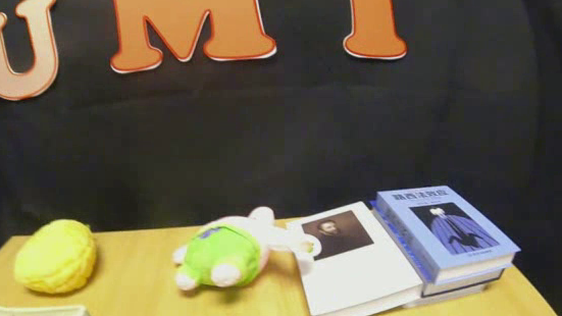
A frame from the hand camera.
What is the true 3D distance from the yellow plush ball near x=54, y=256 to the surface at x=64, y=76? Approximately 48.6 centimeters.
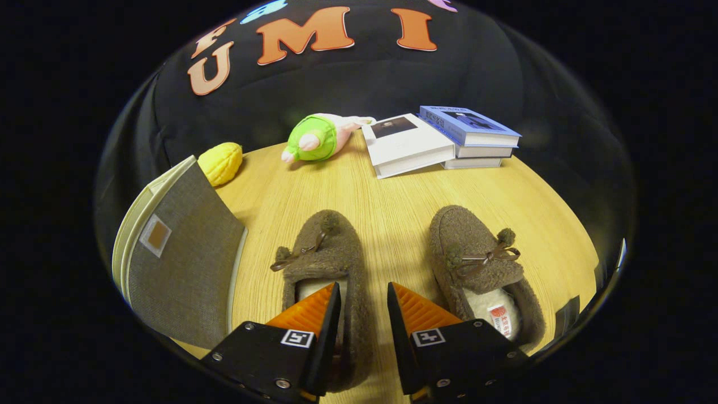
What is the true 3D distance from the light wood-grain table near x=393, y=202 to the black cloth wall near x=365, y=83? Approximately 54.3 centimeters.
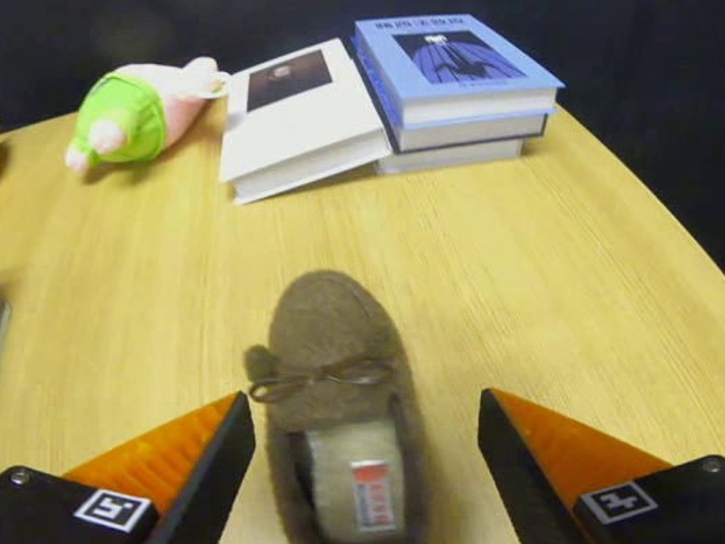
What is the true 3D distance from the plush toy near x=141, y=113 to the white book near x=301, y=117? Approximately 17.2 centimeters.
